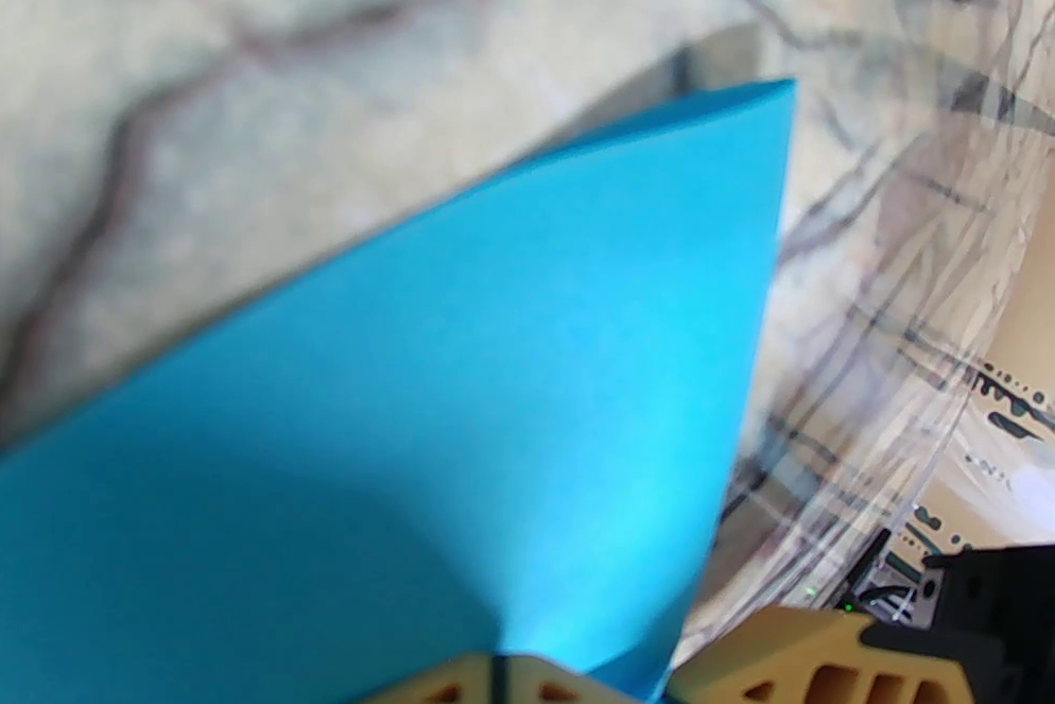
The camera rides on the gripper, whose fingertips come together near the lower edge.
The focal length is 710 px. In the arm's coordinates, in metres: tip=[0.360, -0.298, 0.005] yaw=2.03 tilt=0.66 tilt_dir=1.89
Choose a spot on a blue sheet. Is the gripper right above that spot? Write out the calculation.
Blue sheet: pixel (395, 401)
Where the gripper would land: (464, 658)
Error right in the image: about -0.010 m
Error up in the image: about 0.054 m
Image right, in the arm's axes = (cos(yaw), sin(yaw)) = (cos(2.03), sin(2.03)) = (-0.443, 0.896)
Image up, in the arm's axes = (-sin(yaw), cos(yaw)) = (-0.896, -0.443)
Move = error right * image right + error up * image up = -0.010 * (-0.443, 0.896) + 0.054 * (-0.896, -0.443) = (-0.044, -0.033) m
Goal = tip + move = (0.360, -0.298) + (-0.044, -0.033) = (0.316, -0.331) m
Length of the move = sqrt((-0.044)^2 + (-0.033)^2) = 0.055 m
Lined up (within 0.02 m)? 0.055 >= 0.02, so no
